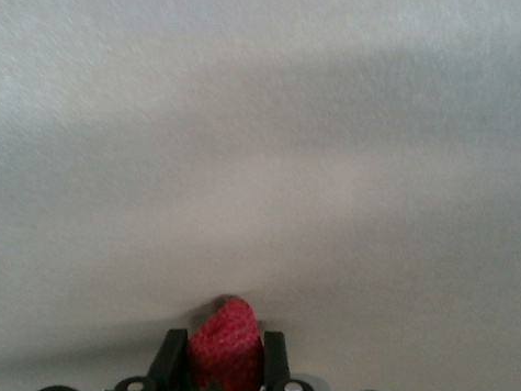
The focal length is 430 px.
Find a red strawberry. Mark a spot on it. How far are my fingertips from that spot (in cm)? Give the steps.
Where the fingertips would meet: pixel (224, 372), depth ≈ 16.4 cm
Red strawberry: pixel (225, 347), depth ≈ 14.2 cm
Ahead = object depth - fingertip depth = 14.2 - 16.4 = -2.2 cm
Right of the fingertips ≈ 0.2 cm
Down from the fingertips ≈ -1.7 cm
Total distance = √(ahead² + right² + down²) = √((-2.2)² + 0.2² + (-1.7)²) = 2.8 cm
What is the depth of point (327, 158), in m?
0.145
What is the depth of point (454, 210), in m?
0.152
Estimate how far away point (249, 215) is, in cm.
15.0
